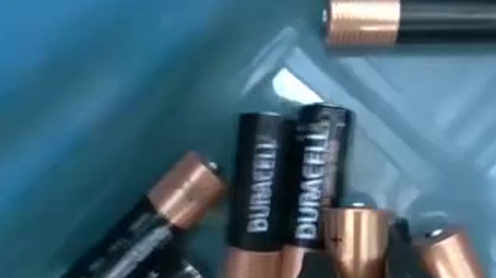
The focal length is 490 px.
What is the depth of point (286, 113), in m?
0.126
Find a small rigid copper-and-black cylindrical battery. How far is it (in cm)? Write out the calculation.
Pixel: (266, 129)
Edge pixels: (228, 212), (285, 218)
Size in the image = sqrt((285 - 228)**2 + (218 - 212)**2) = 57 px
True size ~ 1.4 cm
Depth = focal length * true size / size in the image = 490 * 1.4 / 57 = 12.0 cm
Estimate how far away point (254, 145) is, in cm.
11.5
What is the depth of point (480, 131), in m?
0.128
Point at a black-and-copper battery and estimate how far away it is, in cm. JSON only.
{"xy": [379, 14], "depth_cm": 11.3}
